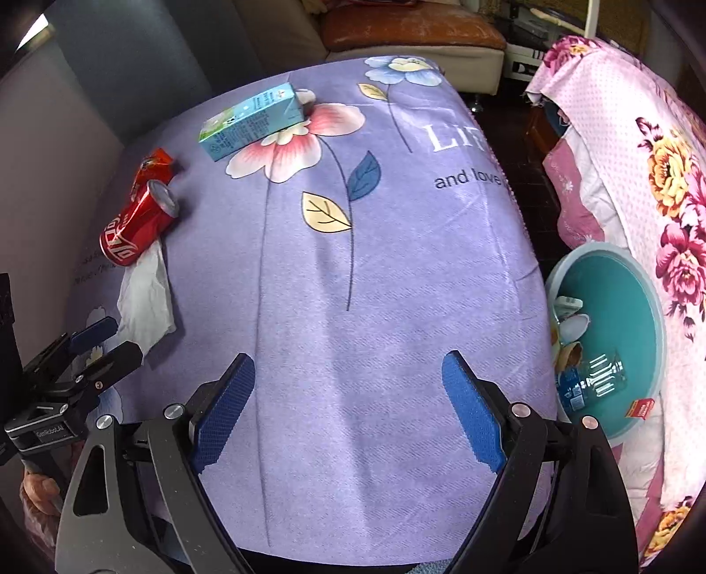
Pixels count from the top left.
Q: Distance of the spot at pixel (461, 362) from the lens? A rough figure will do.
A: 4 inches or so.
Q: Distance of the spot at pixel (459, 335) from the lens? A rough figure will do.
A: 7 inches or so.
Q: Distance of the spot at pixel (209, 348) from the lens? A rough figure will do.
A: 8 inches or so.
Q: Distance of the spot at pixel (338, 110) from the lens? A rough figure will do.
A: 11 inches or so.
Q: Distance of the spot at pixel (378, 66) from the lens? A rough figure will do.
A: 12 inches or so.
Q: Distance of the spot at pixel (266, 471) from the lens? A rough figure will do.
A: 6 inches or so.
